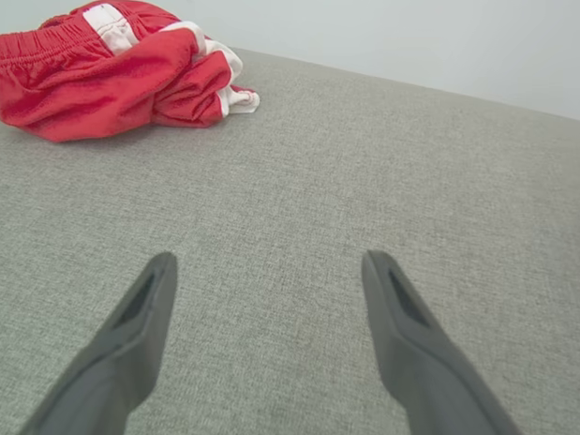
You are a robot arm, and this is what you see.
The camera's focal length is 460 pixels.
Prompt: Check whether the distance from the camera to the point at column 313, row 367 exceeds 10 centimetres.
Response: yes

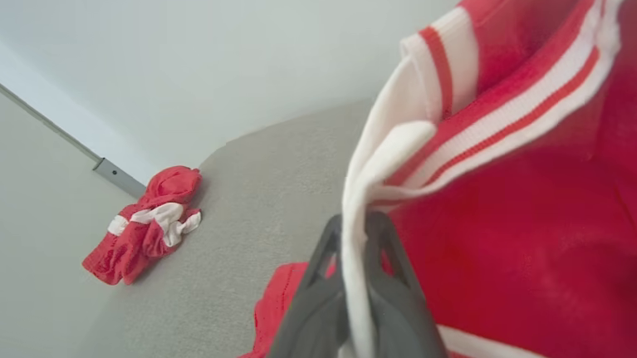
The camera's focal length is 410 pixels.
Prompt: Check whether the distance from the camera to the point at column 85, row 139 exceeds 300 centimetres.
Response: no

